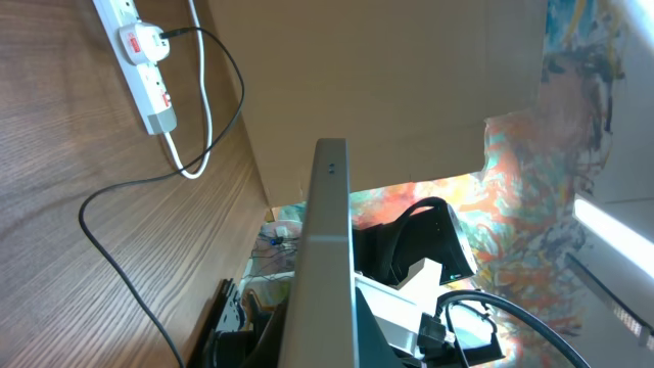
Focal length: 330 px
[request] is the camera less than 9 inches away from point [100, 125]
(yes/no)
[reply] No.
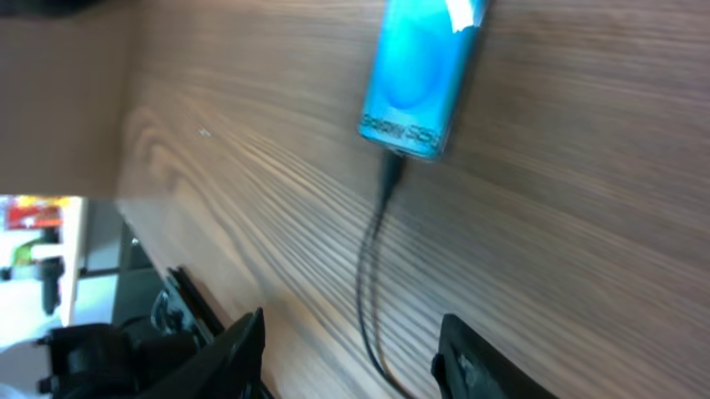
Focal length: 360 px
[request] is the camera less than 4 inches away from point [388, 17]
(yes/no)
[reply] No.
